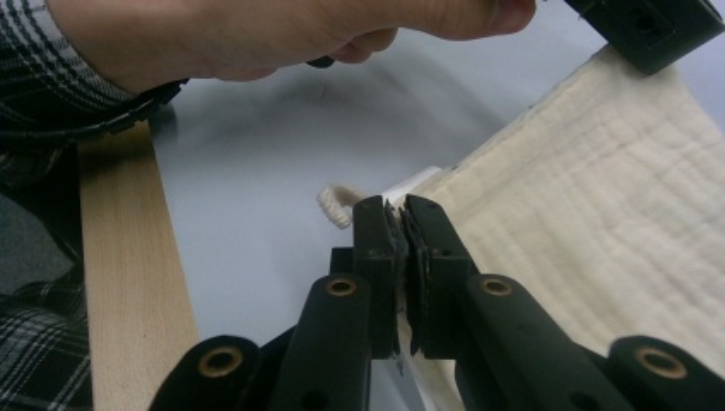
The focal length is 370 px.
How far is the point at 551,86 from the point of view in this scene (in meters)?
0.201

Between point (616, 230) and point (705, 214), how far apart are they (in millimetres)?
32

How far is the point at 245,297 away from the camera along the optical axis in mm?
149

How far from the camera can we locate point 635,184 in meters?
0.151

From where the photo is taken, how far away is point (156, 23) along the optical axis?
0.451ft

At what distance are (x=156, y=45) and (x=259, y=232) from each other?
0.084 meters

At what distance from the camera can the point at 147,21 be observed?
0.450 ft

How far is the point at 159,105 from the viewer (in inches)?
7.38

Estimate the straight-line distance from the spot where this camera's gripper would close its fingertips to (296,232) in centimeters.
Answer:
6.3

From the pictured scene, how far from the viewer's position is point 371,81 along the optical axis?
21.2cm

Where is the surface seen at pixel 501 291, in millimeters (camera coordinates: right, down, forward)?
(26, 16, 69)

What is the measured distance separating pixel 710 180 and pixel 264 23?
7.08 inches

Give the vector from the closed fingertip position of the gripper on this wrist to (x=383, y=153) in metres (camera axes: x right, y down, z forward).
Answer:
(0.002, -0.032, 0.071)

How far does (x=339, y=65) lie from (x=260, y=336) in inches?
6.17

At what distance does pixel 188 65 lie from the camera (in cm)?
15.2

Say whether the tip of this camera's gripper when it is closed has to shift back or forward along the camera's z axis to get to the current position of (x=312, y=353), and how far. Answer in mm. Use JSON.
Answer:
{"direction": "back", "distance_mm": 58}

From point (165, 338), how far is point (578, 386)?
0.479 feet

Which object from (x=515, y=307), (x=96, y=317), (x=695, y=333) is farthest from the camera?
(x=96, y=317)

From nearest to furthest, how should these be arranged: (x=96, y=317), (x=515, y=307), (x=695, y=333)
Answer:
(x=515, y=307), (x=695, y=333), (x=96, y=317)

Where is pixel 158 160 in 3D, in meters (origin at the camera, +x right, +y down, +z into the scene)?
(-0.106, -0.023, 0.192)

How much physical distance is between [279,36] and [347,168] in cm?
6.7

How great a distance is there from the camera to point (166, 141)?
198mm

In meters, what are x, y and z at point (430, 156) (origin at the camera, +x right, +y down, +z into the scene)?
(0.033, -0.023, 0.181)

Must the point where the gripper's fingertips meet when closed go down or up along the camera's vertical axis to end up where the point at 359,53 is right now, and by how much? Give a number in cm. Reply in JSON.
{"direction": "up", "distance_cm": 7.3}

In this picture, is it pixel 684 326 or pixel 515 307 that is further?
pixel 684 326

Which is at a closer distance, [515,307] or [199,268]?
[515,307]
